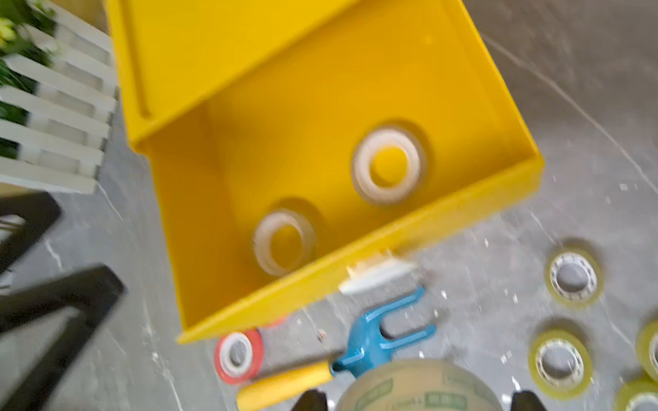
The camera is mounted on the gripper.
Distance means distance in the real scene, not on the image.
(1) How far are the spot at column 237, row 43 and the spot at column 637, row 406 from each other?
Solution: 36.2 cm
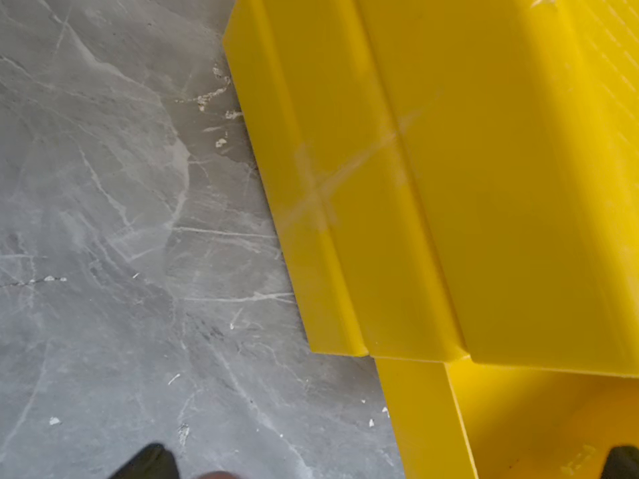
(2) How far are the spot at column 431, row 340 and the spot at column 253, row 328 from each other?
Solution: 14.2 cm
